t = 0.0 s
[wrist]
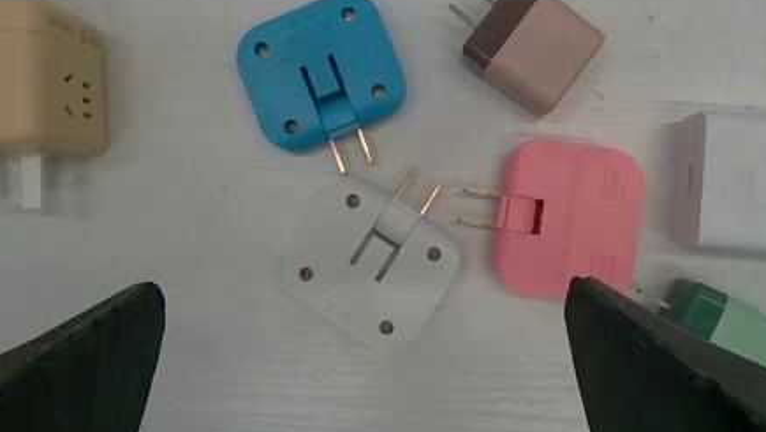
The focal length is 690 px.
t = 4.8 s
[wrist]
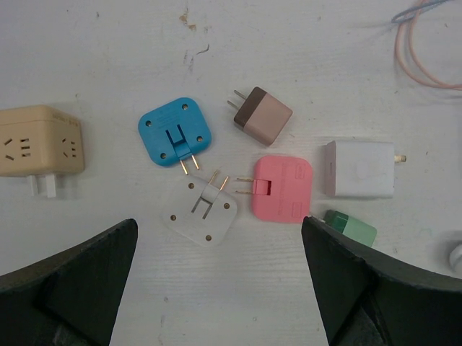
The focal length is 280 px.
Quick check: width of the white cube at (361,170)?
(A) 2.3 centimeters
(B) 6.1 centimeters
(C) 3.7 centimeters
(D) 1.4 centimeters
B
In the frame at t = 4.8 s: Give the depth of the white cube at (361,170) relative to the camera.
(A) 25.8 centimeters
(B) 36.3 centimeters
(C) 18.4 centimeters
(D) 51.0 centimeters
A
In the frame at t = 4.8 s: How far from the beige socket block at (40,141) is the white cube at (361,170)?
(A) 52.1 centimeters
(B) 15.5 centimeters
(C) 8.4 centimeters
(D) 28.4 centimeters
D
